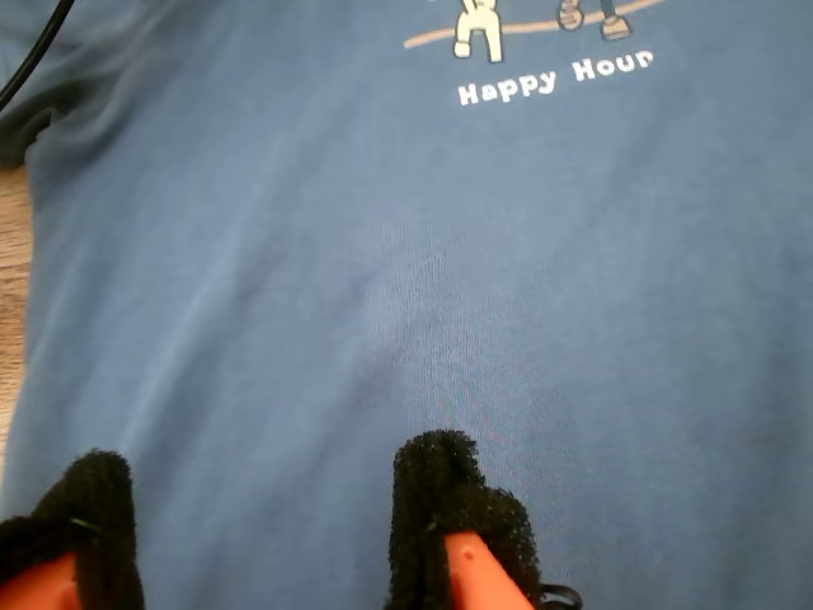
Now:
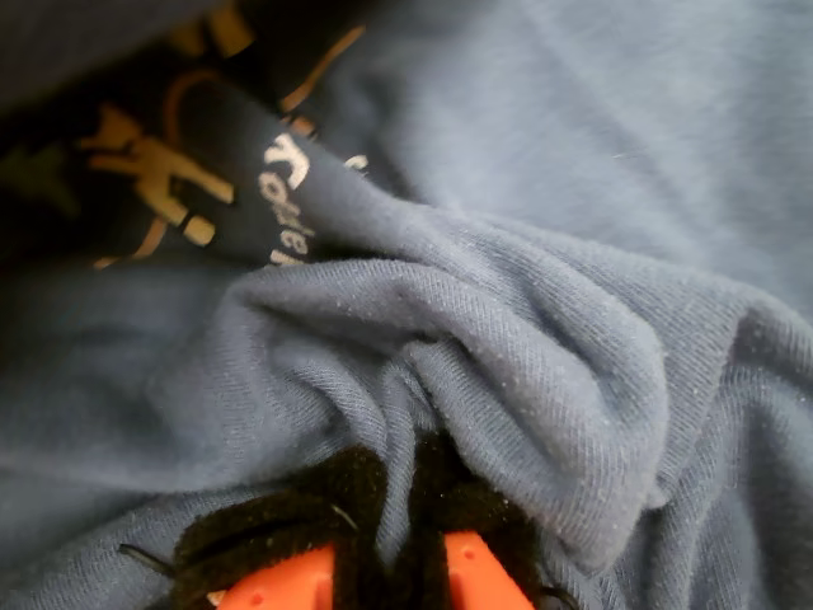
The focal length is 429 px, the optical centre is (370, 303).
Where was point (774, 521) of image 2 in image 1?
out of view
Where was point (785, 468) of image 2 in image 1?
out of view
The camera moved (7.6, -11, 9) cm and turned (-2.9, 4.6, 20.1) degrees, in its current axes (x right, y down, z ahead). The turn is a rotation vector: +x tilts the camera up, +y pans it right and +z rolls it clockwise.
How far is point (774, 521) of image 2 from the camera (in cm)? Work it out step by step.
In image 1: out of view, so can't triangulate
Depth ≈ 9.1 cm
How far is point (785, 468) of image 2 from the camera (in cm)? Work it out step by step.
In image 1: out of view, so can't triangulate
Depth ≈ 9.0 cm
